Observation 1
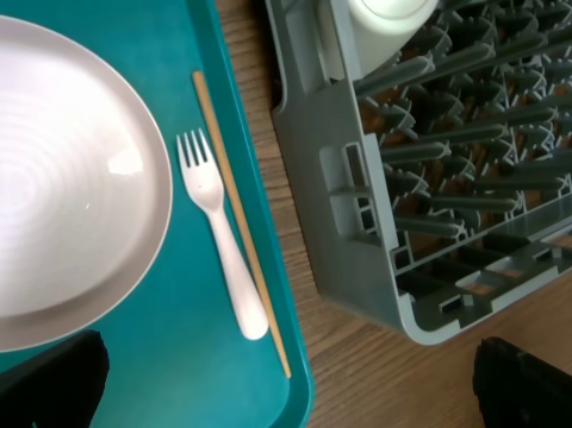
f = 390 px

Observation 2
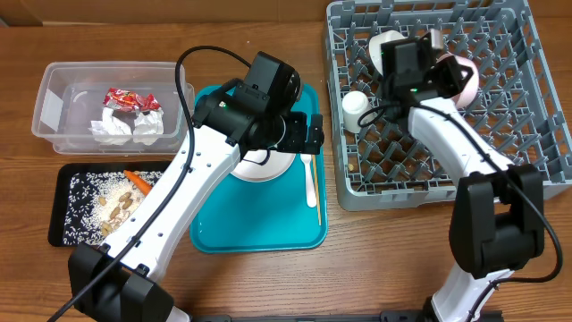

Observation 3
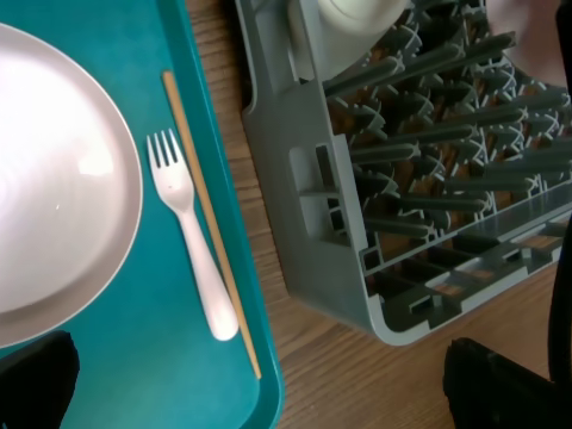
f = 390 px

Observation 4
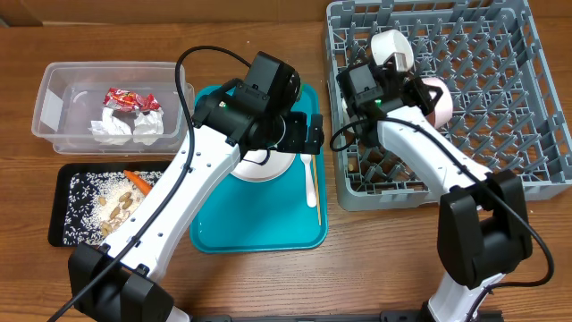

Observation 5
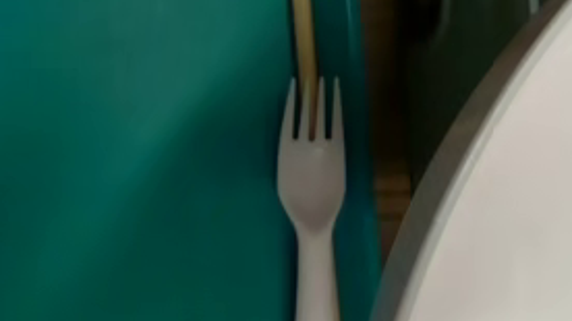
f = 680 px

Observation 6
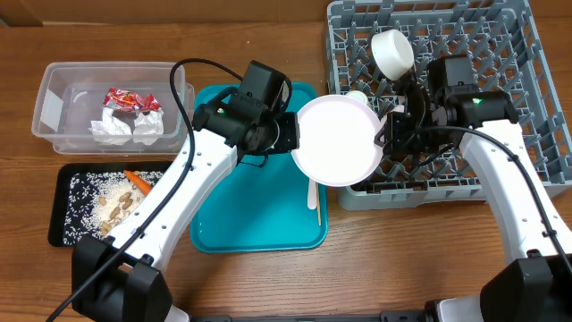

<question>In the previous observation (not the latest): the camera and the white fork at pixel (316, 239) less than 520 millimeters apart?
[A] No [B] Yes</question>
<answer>B</answer>
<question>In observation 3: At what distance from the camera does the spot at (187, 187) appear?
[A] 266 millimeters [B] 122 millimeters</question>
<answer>A</answer>
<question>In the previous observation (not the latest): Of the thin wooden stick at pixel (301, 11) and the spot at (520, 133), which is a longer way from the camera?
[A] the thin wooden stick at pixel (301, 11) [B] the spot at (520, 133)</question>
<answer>A</answer>
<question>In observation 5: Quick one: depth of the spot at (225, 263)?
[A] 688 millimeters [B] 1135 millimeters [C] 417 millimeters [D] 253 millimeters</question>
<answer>D</answer>
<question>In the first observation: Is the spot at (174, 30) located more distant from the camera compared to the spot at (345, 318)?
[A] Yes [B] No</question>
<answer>B</answer>
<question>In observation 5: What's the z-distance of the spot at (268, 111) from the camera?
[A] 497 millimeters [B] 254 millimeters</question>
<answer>B</answer>
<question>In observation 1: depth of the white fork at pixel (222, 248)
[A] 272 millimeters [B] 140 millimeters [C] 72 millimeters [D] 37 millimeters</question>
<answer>A</answer>
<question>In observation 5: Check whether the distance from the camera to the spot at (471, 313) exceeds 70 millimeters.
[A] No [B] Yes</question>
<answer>B</answer>
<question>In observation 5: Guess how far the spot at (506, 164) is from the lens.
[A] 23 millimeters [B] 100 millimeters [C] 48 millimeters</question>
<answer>B</answer>
